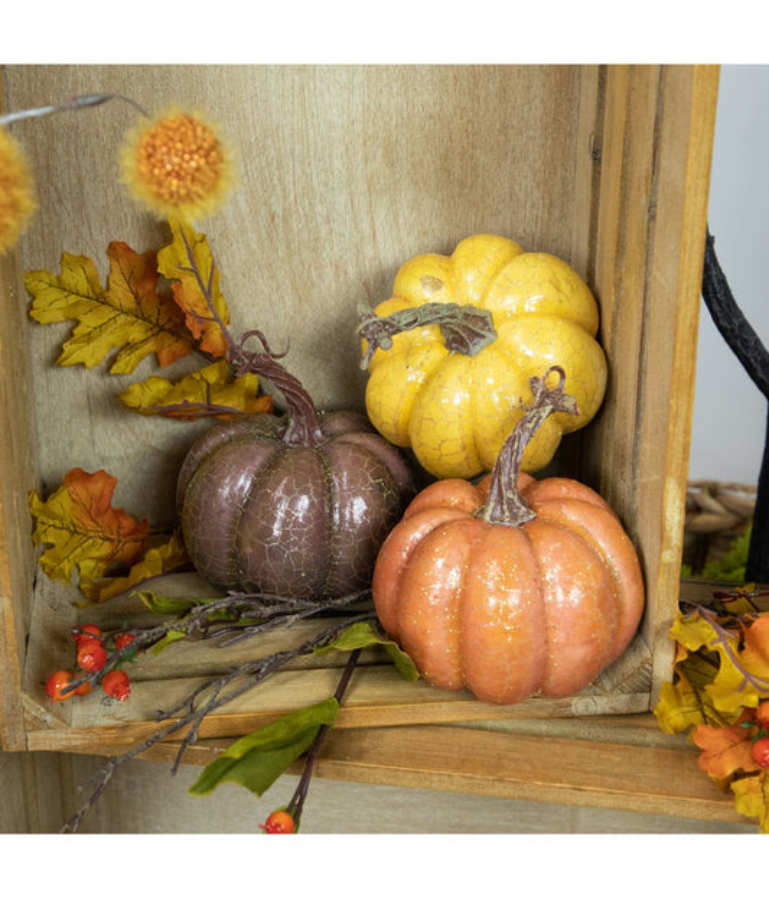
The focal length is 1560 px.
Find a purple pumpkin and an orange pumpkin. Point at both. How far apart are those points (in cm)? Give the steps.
Purple pumpkin: pixel (290, 500), depth ≈ 64.7 cm
Orange pumpkin: pixel (511, 576), depth ≈ 58.9 cm
Difference across the image ≈ 9.1 cm
Depth difference = 64.7 - 58.9 = 5.8 cm
Distance = sqrt(difference across the image^2 + depth difference^2) = sqrt(9.1^2 + 5.8^2) = 10.8 cm
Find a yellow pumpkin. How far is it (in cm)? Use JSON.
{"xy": [478, 364], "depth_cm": 64.3}
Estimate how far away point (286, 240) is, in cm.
70.0
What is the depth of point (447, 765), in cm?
61.0
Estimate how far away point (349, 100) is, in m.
0.682
